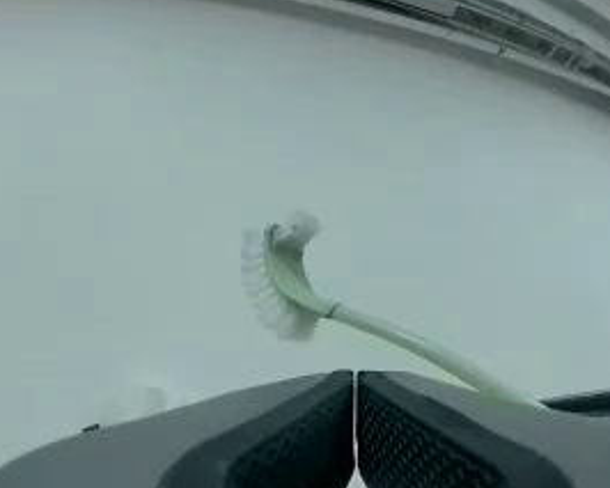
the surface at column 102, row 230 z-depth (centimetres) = 79.4
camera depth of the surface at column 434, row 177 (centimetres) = 103.2
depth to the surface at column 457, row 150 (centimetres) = 109.3
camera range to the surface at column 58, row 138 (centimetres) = 84.0
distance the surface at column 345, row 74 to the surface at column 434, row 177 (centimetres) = 47.9
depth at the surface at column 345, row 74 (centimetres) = 110.6
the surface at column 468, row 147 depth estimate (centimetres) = 110.9
